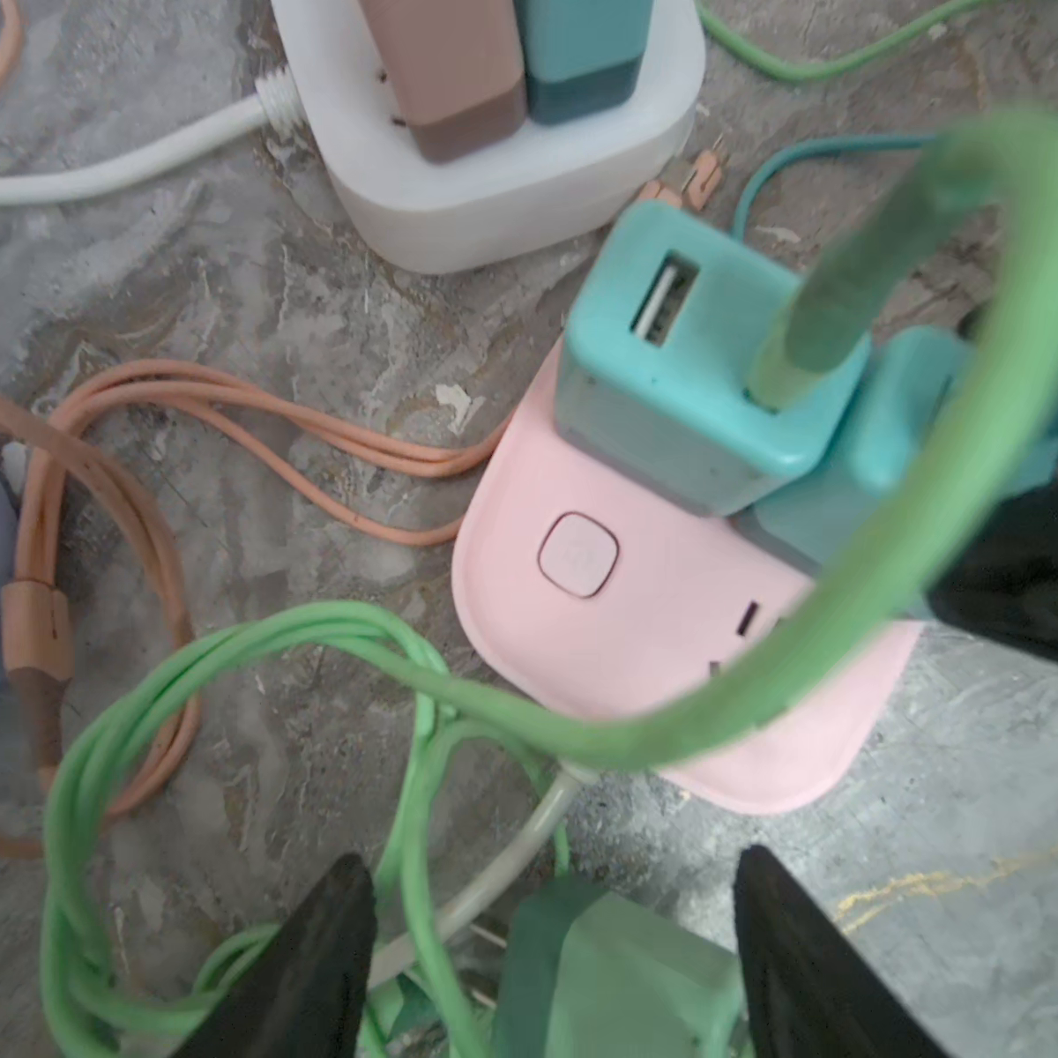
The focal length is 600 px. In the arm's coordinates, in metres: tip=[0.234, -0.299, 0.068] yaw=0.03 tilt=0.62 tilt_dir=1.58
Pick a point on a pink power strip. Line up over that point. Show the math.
Pink power strip: pixel (612, 592)
Where the gripper would land: (545, 802)
Error right in the image: about 0.014 m
Error up in the image: about 0.046 m
Image right, in the arm's axes = (cos(yaw), sin(yaw)) = (cos(0.03), sin(0.03)) = (1.000, 0.030)
Image up, in the arm's axes = (-sin(yaw), cos(yaw)) = (-0.030, 1.000)
Move = error right * image right + error up * image up = 0.014 * (1.000, 0.030) + 0.046 * (-0.030, 1.000) = (0.013, 0.046) m
New position = tip + move = (0.234, -0.299) + (0.013, 0.046) = (0.247, -0.253) m
Distance to move = sqrt(0.013^2 + 0.046^2) = 0.048 m
Lined up already (within 0.02 m)? 0.048 >= 0.02, so no
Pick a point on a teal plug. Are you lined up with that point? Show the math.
Teal plug: pixel (683, 302)
Where the gripper would land: (545, 802)
Error right in the image: about 0.019 m
Error up in the image: about 0.080 m
Image right, in the arm's axes = (cos(yaw), sin(yaw)) = (cos(0.03), sin(0.03)) = (1.000, 0.030)
Image up, in the arm's axes = (-sin(yaw), cos(yaw)) = (-0.030, 1.000)
Move = error right * image right + error up * image up = 0.019 * (1.000, 0.030) + 0.080 * (-0.030, 1.000) = (0.017, 0.081) m
New position = tip + move = (0.234, -0.299) + (0.017, 0.081) = (0.251, -0.218) m
Distance to move = sqrt(0.017^2 + 0.081^2) = 0.083 m
Lined up (within 0.02 m)? 0.083 >= 0.02, so no
